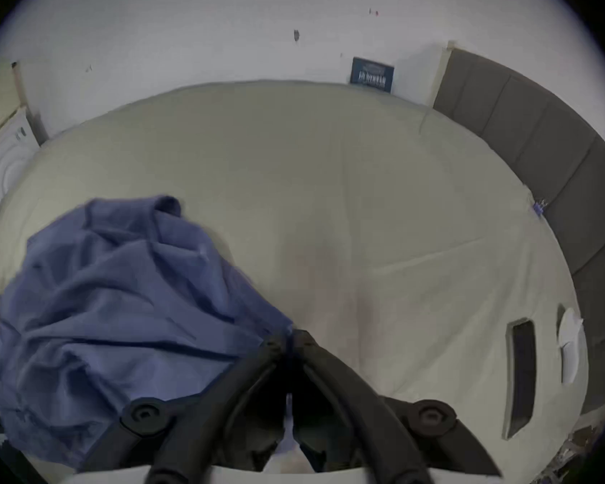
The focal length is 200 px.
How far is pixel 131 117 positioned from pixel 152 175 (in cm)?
47.7

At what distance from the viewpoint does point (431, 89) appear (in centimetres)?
59.0

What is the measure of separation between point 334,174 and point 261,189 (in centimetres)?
9.2

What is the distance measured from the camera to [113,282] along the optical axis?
130mm

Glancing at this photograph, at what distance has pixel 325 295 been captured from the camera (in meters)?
0.163

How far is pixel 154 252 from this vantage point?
0.495 ft

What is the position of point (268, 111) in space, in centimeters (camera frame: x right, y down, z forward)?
(-6.7, -26.9, 36.5)

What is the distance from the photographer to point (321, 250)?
185mm

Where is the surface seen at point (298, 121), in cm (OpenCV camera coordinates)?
(-0.6, -22.3, 33.8)

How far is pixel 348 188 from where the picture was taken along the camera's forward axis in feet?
0.765

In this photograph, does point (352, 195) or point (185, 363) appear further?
point (352, 195)

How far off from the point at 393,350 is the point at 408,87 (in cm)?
95.7

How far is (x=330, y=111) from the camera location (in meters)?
0.386

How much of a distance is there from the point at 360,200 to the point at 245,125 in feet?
0.825

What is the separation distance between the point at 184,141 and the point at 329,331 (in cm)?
35.7

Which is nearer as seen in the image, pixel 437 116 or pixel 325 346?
pixel 325 346

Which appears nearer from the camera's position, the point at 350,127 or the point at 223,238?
the point at 223,238

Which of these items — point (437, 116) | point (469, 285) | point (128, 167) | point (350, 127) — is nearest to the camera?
point (469, 285)

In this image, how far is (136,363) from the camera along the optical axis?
10.7 centimetres

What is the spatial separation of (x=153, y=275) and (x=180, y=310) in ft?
0.132

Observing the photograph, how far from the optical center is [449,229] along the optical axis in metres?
0.212

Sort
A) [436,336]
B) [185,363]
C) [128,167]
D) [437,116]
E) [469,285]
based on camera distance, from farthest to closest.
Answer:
[437,116], [128,167], [469,285], [436,336], [185,363]

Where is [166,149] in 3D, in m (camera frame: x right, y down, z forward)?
(-0.225, -0.157, 0.271)
